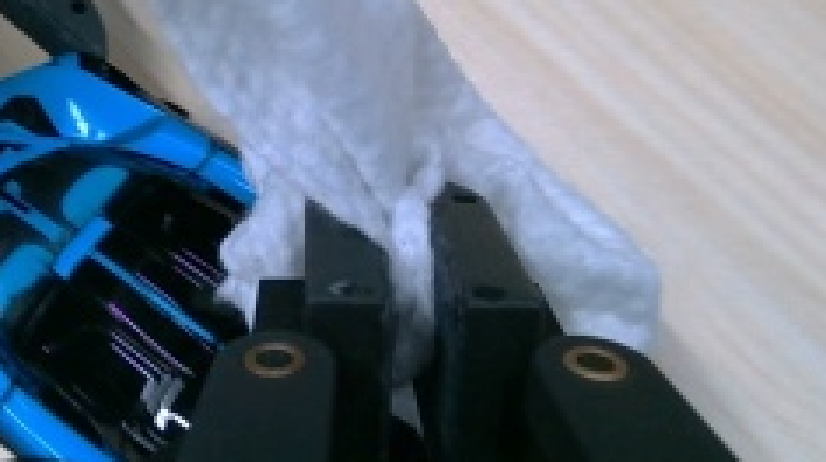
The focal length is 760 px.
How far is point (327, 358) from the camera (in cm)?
6.8
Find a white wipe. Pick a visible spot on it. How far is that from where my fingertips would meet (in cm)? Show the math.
Where the fingertips would meet: pixel (374, 226), depth ≈ 11.2 cm
White wipe: pixel (323, 68), depth ≈ 9.7 cm
Forward = object depth − fingertip depth = 9.7 − 11.2 = -1.5 cm
Right of the fingertips ≈ -0.8 cm
Down from the fingertips ≈ -2.1 cm
Distance = √(forward² + right² + down²) = √((-1.5)² + (-0.8)² + (-2.1)²) = 2.7 cm
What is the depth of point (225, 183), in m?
0.137
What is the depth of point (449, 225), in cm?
8.9
